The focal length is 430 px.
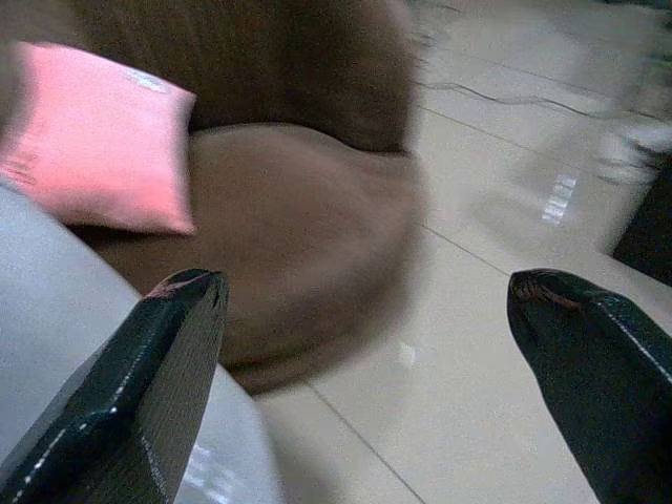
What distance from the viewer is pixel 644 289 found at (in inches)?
36.52

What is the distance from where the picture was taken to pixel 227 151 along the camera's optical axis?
827 millimetres

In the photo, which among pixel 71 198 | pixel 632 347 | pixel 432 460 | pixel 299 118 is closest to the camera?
pixel 632 347

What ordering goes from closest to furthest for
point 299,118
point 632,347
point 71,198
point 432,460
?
1. point 632,347
2. point 71,198
3. point 432,460
4. point 299,118

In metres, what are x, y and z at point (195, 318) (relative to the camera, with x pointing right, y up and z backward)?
(-0.026, -0.013, -0.078)

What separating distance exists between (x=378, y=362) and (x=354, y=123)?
479mm

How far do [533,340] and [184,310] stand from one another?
0.073 metres

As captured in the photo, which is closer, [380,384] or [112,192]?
[112,192]

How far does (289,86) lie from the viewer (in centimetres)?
86.8

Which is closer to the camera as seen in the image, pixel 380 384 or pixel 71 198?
pixel 71 198

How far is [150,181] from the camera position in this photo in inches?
23.93

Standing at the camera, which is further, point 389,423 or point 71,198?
point 389,423

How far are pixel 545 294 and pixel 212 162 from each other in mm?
788

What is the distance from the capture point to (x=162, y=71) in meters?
0.847

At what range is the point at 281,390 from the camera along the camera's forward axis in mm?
825

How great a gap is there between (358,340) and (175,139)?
19.28 inches

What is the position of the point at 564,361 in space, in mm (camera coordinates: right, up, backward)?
(44, -21, -82)

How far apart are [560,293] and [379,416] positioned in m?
0.783

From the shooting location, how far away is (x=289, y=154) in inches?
31.93

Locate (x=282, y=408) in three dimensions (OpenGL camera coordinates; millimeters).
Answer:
(-102, -307, -828)

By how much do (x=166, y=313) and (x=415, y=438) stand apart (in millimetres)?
794

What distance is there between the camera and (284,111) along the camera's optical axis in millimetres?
907

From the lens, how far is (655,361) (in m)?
0.064
